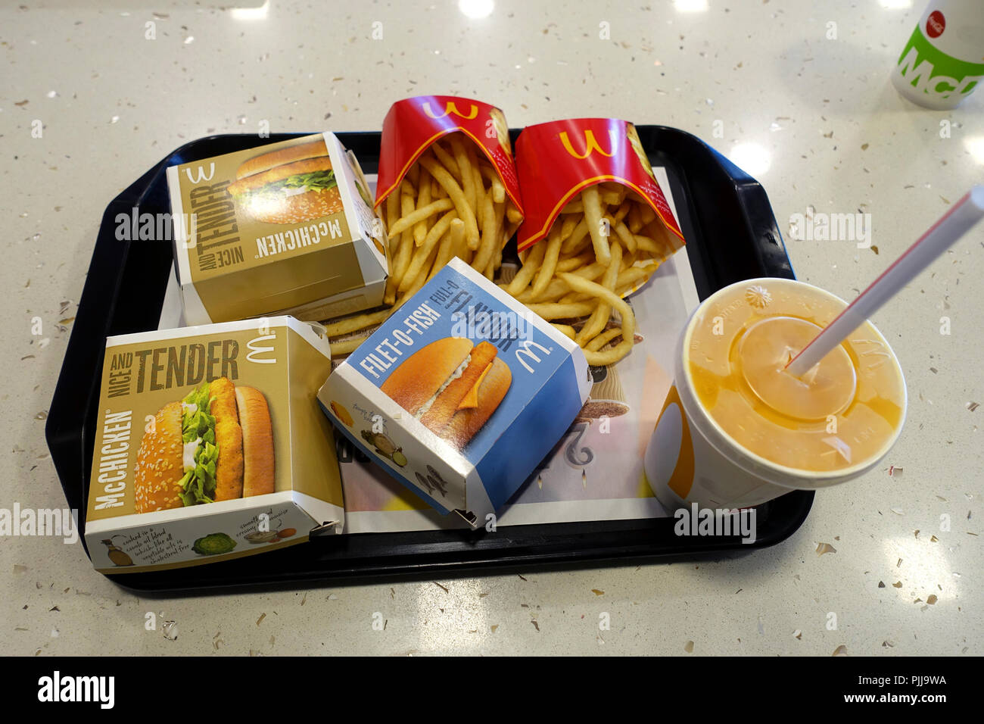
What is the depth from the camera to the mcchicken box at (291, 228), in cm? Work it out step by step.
Edge pixels: (172, 232), (384, 232)
True size parallel to the image plane: about 12.1 cm
Size in pixels = 384 - 172 = 212 px
Focal length: about 730 px
Distance from the camera = focal length * true size / size in pixels = 730 * 12.1 / 212 = 41.7 cm
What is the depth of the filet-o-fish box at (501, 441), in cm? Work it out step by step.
Edge pixels: (375, 329), (539, 466)
True size parallel to the image plane: about 10.7 cm
Size in pixels = sqrt((539 - 375)^2 + (466 - 329)^2) = 214 px
Distance from the camera = focal length * true size / size in pixels = 730 * 10.7 / 214 = 36.5 cm
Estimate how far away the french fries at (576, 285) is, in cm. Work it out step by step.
Edge pixels: (648, 204), (547, 321)
True size parallel to the image plane: about 9.3 cm
Size in pixels = sqrt((648 - 547)^2 + (321 - 204)^2) = 155 px
Distance from the camera = focal length * true size / size in pixels = 730 * 9.3 / 155 = 43.8 cm
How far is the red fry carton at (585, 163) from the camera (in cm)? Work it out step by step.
Edge pixels: (517, 238), (684, 238)
True size parallel to the image plane: about 9.9 cm
Size in pixels = 684 - 517 = 167 px
Distance from the camera = focal length * true size / size in pixels = 730 * 9.9 / 167 = 43.3 cm
